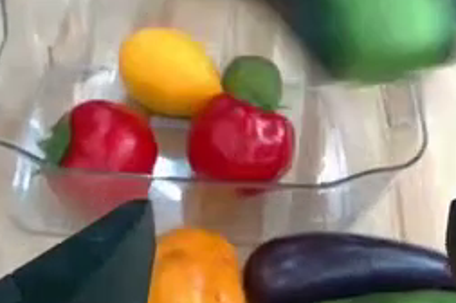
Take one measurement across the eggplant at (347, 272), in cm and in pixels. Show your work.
Real size ≈ 3.8 cm
Edges: (343, 233), (351, 296)
Apparent size = √((351 − 343)² + (296 − 233)²) = 64 px
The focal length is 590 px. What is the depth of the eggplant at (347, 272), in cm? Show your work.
Distance from the camera = focal length × real size ÷ apparent size = 590 × 3.8 ÷ 64 = 35.0 cm
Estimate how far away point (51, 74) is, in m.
0.446
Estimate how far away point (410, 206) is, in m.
0.424
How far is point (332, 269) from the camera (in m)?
0.345
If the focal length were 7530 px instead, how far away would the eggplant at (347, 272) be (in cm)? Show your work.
Distance from the camera = focal length × real size ÷ apparent size = 7530 × 3.8 ÷ 64 = 447.1 cm
